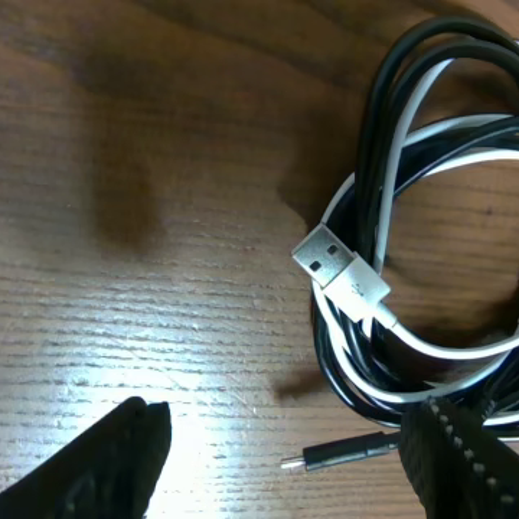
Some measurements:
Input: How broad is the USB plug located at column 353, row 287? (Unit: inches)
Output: approx. 0.5 in
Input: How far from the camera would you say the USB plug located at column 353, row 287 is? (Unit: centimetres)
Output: approx. 12.2 cm
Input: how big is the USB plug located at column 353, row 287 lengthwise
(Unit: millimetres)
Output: approx. 26 mm
